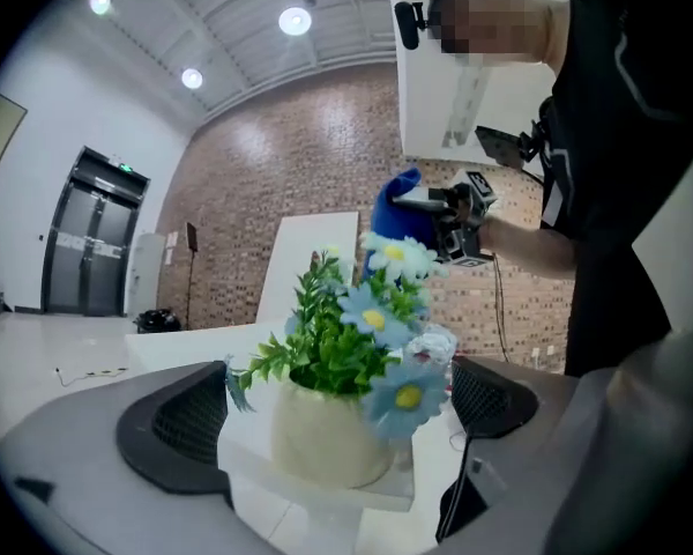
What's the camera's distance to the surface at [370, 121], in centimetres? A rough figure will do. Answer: around 188 centimetres
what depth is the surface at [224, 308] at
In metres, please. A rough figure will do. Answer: around 1.96 metres
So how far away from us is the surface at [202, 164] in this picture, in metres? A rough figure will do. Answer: around 2.58 metres
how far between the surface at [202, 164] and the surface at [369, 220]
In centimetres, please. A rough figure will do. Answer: around 371 centimetres
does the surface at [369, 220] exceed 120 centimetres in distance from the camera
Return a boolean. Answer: true
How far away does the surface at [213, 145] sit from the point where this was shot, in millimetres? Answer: around 2628 millimetres
